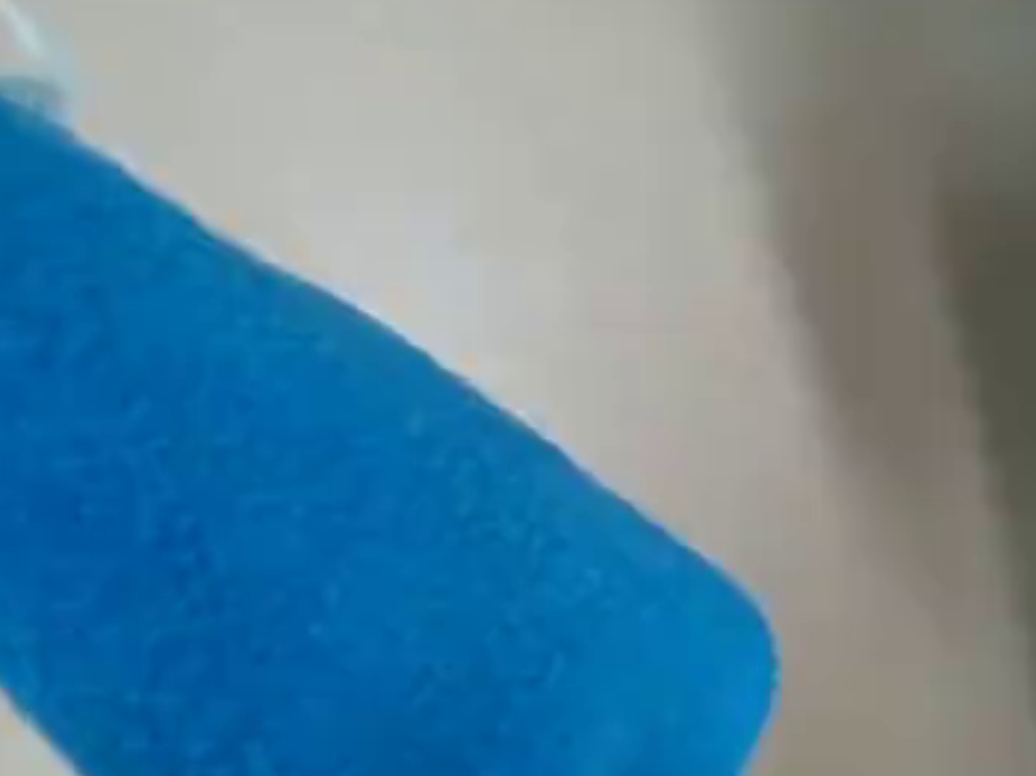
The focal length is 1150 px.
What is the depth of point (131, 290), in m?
0.139
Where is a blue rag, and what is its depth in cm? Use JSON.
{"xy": [394, 683], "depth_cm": 11.9}
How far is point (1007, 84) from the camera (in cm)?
33.9
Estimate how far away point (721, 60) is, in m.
0.342
